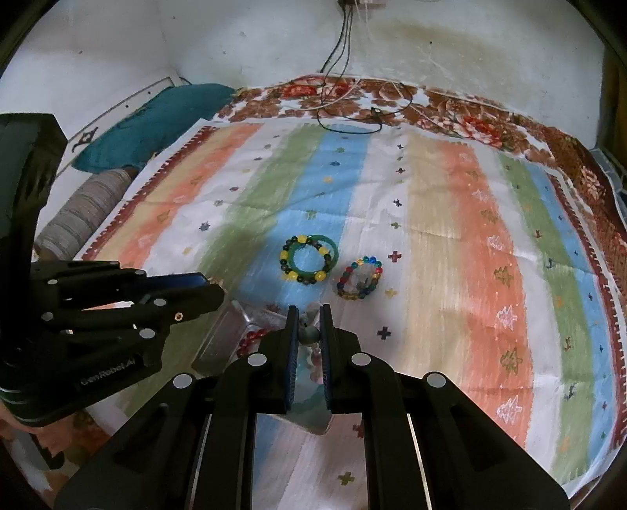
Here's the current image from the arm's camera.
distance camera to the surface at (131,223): 44.9cm
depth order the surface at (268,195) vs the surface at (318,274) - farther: the surface at (268,195)
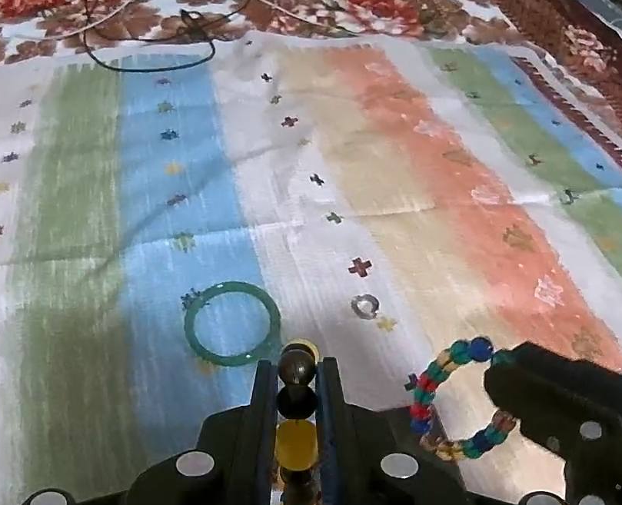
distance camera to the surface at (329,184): 47.5cm
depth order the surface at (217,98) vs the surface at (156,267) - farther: the surface at (217,98)
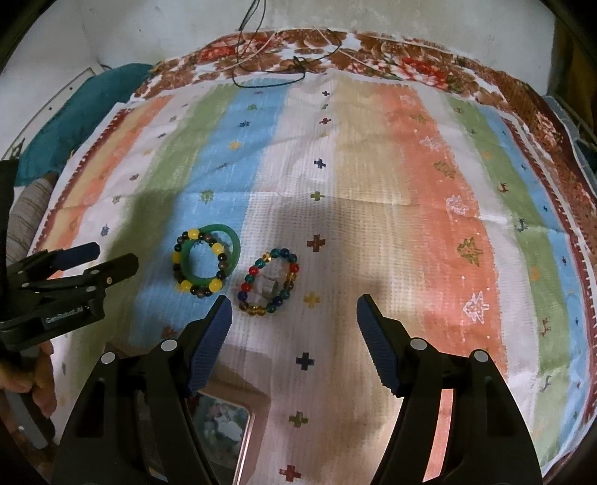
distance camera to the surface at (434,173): 27.7cm
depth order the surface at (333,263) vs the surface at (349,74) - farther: the surface at (349,74)
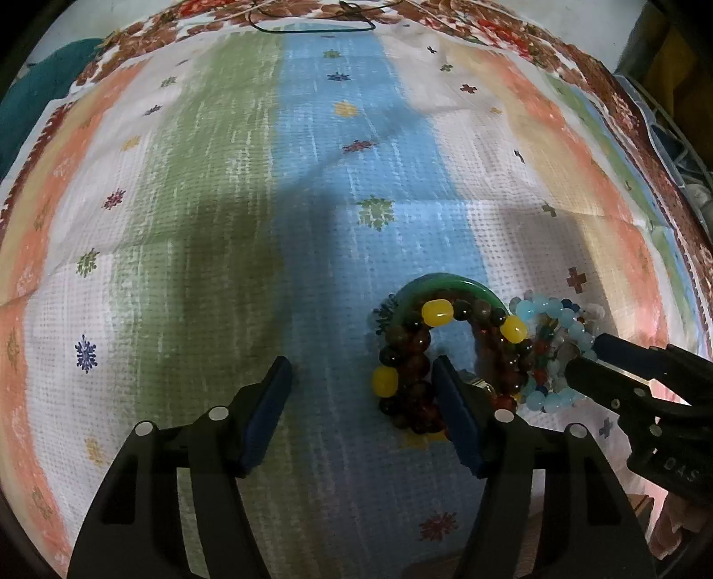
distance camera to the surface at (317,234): 14.1cm
